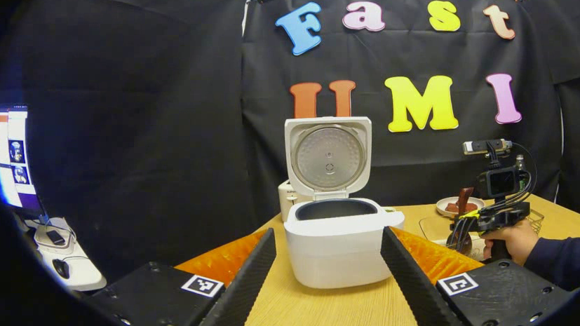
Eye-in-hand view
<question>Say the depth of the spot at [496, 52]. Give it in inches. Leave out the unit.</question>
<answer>24.2</answer>
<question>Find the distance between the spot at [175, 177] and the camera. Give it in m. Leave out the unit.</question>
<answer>0.819</answer>
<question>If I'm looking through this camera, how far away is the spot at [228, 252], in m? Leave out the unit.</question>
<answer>0.121</answer>
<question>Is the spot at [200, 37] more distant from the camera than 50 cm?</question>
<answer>Yes.</answer>
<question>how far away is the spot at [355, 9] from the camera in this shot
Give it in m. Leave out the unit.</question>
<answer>0.861</answer>
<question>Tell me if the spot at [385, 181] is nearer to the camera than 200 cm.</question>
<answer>Yes.</answer>
